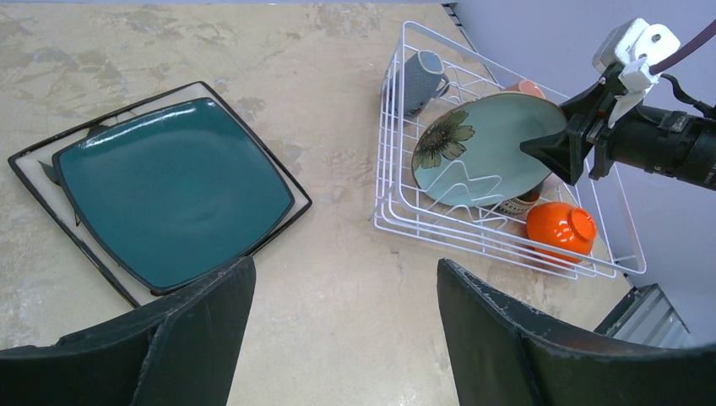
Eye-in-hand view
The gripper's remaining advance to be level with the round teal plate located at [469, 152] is 11.6in.
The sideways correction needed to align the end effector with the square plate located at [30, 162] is 11.9in left.
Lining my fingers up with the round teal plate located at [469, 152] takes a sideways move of 5.9in right.
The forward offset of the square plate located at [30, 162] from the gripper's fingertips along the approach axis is 6.8in.
